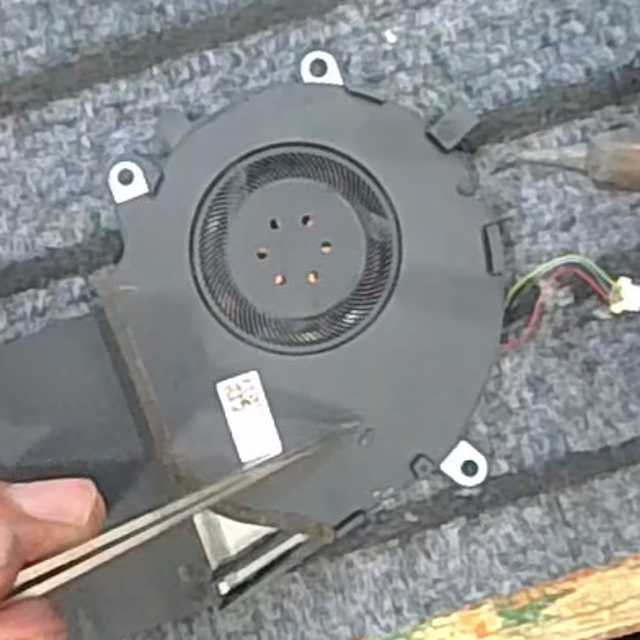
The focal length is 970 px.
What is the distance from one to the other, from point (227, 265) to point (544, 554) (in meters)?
0.086

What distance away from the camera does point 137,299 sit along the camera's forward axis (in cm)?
18.5

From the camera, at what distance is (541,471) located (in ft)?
0.640

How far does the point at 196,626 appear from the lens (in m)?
0.199

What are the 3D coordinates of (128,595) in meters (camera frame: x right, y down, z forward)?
(-0.039, 0.056, 0.199)

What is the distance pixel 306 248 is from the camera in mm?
185

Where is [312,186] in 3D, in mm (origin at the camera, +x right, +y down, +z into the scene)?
(-1, -25, 184)

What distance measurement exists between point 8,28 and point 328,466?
10.8cm

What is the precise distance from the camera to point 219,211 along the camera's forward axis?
0.185 metres

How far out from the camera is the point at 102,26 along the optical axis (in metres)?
0.191

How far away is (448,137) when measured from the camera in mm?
181

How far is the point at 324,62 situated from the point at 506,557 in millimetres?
105

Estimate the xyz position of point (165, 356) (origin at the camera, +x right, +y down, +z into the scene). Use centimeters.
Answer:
(-3.0, 0.7, 18.6)

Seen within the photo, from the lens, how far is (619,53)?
189 millimetres

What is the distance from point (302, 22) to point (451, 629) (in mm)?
128

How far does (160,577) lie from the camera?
0.650ft

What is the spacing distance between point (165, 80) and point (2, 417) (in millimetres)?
75

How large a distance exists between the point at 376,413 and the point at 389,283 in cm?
2.5
